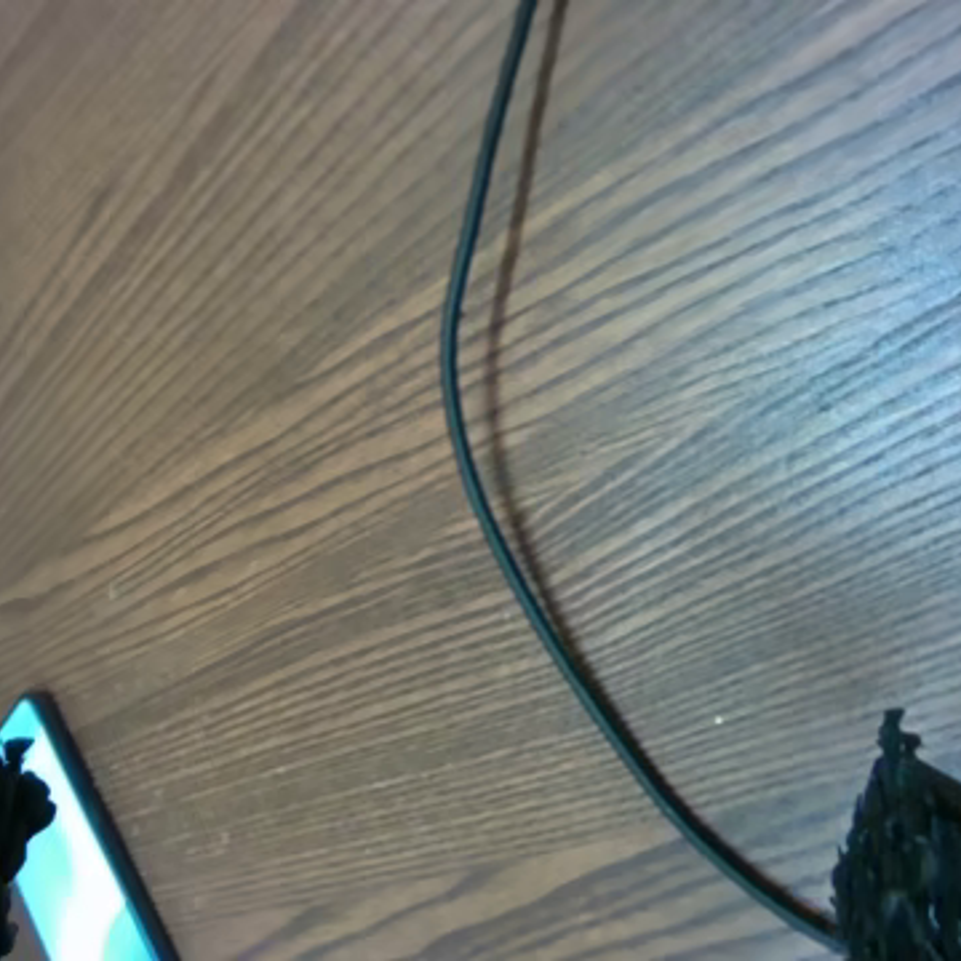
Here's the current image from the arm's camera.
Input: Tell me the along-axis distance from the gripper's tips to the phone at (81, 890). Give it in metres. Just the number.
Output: 0.182
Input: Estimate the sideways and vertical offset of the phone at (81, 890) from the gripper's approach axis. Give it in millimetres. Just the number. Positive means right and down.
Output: (-152, 235)
